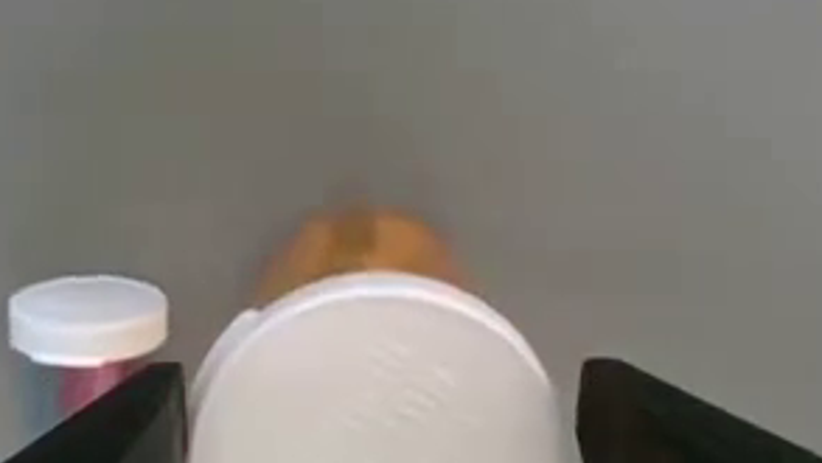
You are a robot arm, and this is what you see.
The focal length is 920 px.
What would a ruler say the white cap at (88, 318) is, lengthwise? Around 2.6 cm
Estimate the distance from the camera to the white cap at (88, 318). Around 15.3 cm
